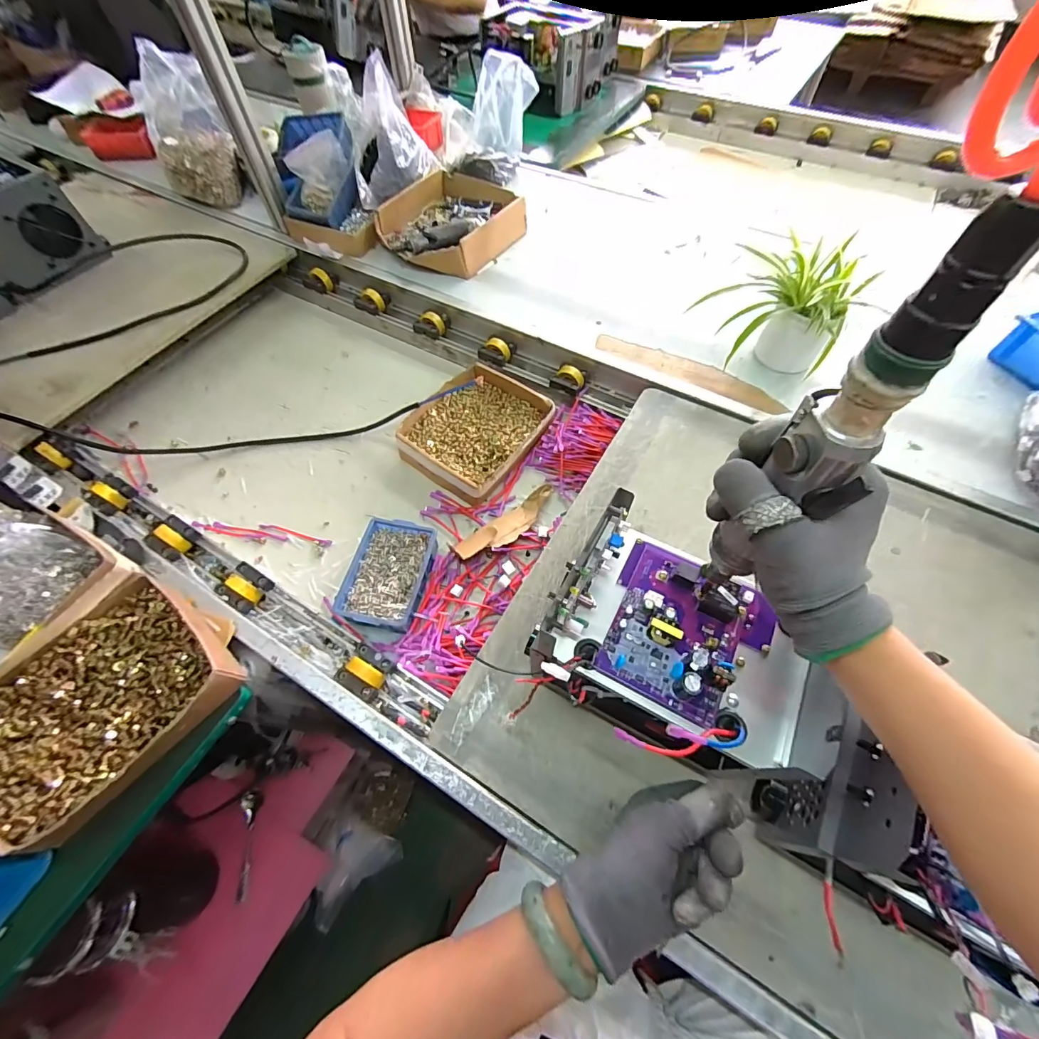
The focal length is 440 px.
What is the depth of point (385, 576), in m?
0.596
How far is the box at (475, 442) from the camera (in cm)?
75.1
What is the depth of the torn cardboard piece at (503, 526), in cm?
66.9
